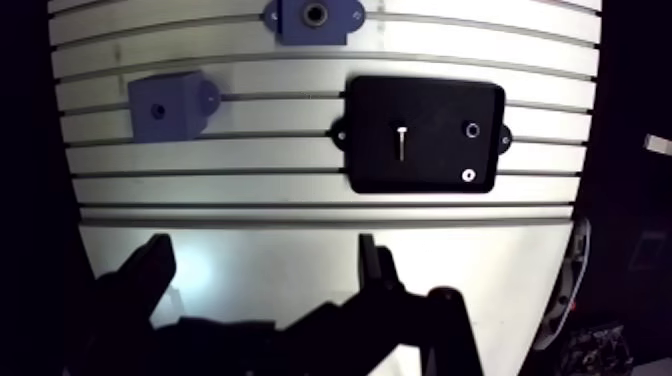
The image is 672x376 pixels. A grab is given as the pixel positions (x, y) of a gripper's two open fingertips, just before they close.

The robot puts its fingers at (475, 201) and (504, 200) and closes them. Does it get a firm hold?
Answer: No

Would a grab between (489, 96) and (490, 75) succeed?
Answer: No

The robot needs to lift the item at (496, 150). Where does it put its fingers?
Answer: [[431, 70], [431, 92]]

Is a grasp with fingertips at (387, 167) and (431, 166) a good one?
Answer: No

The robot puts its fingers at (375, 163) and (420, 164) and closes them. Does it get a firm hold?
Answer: No

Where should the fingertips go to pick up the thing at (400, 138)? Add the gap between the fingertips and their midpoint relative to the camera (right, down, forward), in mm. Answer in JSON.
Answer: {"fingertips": [[385, 141], [413, 141]], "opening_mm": 36, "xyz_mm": [86, -72, 479]}

